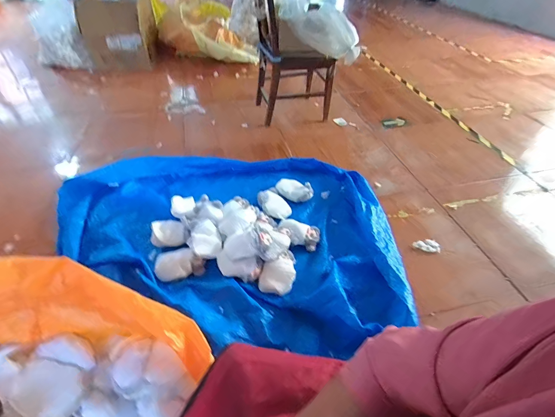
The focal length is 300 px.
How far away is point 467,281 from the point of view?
1.141 m

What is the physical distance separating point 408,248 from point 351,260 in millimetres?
300

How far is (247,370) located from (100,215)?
1.022 metres

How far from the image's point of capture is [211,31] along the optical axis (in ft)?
7.518

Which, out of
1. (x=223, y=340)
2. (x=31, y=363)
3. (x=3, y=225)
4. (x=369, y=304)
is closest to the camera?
(x=31, y=363)

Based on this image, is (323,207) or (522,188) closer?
(323,207)

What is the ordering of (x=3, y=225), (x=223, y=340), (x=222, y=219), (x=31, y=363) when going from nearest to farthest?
(x=31, y=363), (x=223, y=340), (x=222, y=219), (x=3, y=225)

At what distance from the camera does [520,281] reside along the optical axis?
3.709 feet

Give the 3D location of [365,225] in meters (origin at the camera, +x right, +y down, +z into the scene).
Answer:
(0.361, 0.068, 1.221)

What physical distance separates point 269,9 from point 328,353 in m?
1.498

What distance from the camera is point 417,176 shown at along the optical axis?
160.3cm

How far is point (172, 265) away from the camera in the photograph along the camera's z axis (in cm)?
108.1

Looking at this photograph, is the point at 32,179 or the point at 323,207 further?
the point at 32,179

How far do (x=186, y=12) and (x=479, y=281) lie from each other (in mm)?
2732

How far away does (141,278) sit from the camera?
1.025 metres

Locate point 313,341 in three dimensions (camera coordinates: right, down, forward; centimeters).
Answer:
(11.5, 42.0, 94.2)

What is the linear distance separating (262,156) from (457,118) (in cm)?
137.0

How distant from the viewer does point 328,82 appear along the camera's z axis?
1750 mm

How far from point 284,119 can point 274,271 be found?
3.786 ft

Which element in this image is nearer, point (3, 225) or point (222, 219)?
point (222, 219)

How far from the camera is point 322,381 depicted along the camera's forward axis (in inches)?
20.61

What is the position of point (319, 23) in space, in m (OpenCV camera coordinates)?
(0.197, -0.875, 1.409)

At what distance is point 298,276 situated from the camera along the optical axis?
3.672ft
